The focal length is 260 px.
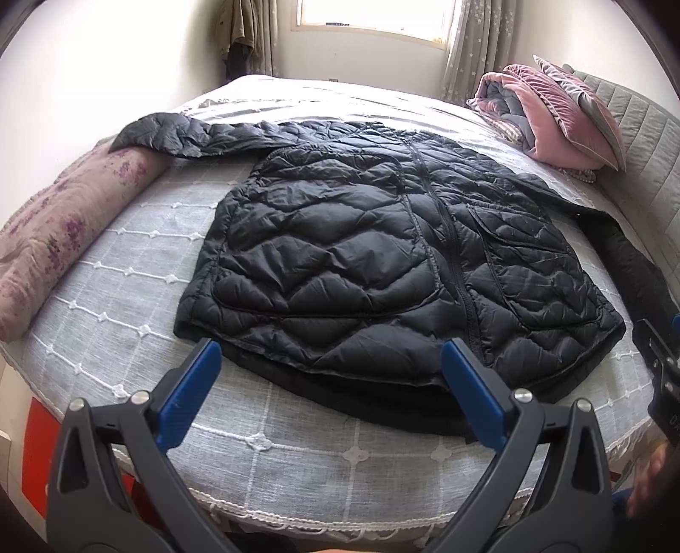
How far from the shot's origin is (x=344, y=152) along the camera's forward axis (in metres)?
0.392

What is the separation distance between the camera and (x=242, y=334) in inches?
7.35

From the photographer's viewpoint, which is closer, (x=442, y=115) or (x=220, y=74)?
(x=442, y=115)

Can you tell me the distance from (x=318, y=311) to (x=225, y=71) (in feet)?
8.305

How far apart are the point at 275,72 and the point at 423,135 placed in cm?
215.8

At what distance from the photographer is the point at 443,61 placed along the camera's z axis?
5.334ft

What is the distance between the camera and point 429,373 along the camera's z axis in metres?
0.151

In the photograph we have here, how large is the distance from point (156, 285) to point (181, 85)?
1.890 metres

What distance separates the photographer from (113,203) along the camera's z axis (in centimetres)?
28.0

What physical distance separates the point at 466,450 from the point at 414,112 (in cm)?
102.7

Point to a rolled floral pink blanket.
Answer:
(55,238)

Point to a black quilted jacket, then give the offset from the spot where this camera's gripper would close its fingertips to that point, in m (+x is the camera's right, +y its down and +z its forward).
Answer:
(383,255), offset (0.045, -0.047, 0.086)

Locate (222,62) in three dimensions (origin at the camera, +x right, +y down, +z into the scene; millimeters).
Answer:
(-931, -1801, 1570)

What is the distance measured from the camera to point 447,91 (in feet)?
5.652

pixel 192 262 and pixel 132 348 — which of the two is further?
pixel 192 262

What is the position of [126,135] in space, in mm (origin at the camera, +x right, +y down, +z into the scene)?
(-361, -239, 307)

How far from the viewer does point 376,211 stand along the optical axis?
25.9 cm

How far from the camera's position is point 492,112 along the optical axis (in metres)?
0.911

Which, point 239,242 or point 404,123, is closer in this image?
point 239,242
